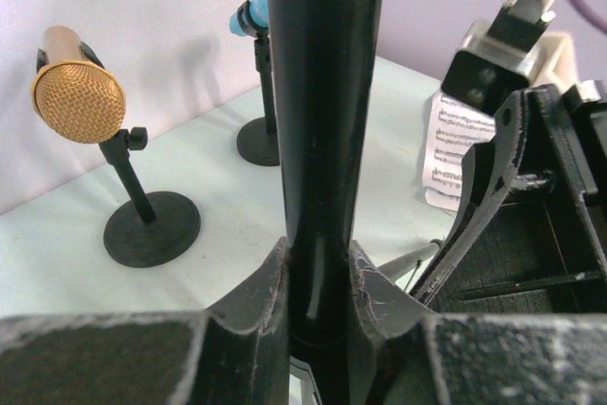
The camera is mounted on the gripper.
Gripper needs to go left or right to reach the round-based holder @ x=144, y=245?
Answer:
left
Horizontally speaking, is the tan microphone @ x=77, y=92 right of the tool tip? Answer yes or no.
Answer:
no
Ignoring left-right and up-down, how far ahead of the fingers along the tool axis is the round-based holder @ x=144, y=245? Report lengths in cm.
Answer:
14.7
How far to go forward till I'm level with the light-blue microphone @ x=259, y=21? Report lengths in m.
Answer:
0.330
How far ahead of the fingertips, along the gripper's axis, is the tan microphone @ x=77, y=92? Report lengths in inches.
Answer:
3.9
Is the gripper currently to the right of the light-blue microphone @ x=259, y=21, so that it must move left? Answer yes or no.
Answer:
yes
